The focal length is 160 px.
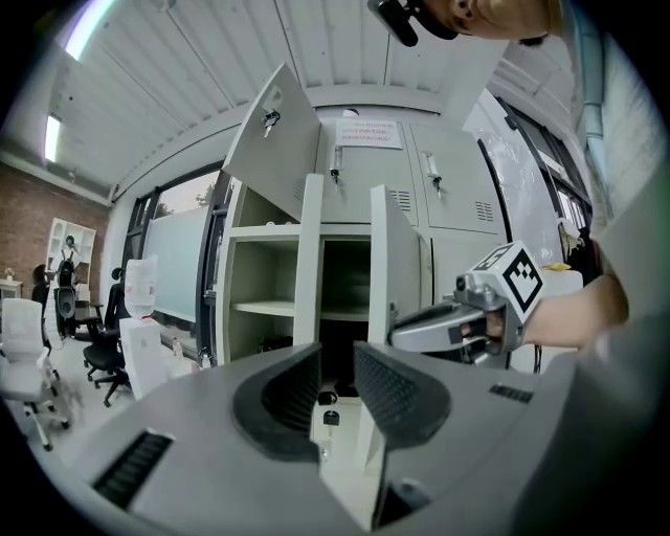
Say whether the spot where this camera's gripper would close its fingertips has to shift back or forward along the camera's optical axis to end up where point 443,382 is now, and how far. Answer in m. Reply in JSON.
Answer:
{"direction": "back", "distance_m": 0.064}

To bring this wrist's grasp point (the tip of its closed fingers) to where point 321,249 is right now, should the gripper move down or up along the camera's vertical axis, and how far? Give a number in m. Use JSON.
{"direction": "up", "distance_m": 0.099}

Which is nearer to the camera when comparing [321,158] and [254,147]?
[254,147]

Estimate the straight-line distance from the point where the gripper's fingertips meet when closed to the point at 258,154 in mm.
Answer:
319

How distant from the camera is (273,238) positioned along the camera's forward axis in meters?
0.43

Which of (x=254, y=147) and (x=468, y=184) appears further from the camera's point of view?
(x=468, y=184)

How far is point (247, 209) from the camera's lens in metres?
0.52

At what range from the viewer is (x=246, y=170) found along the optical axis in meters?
0.22

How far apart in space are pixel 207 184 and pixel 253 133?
2092mm

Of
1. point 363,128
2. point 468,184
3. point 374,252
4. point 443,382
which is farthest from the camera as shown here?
point 363,128

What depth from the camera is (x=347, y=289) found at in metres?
0.75

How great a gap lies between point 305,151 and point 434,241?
1.421 ft

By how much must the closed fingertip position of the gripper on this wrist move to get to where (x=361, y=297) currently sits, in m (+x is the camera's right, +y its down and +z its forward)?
(0.114, 0.096, 0.628)

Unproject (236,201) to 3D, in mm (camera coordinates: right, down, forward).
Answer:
(-337, -219, 460)

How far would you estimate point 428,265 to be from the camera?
0.37 meters

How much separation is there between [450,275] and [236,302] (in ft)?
2.13

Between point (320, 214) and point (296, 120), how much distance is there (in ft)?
1.26

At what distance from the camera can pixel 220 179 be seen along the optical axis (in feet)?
4.46

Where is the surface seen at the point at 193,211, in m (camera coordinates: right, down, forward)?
(-1.710, -0.654, 1.457)

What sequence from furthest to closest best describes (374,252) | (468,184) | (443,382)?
(468,184), (374,252), (443,382)

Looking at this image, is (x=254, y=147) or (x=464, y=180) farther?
(x=464, y=180)

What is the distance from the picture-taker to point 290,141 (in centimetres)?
31.7

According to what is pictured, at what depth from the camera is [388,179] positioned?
410 mm

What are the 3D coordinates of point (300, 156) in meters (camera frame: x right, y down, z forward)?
(-0.093, -0.294, 0.368)

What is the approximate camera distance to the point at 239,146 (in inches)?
7.58

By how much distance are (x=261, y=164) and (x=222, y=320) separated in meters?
0.45

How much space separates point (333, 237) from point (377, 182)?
0.20m
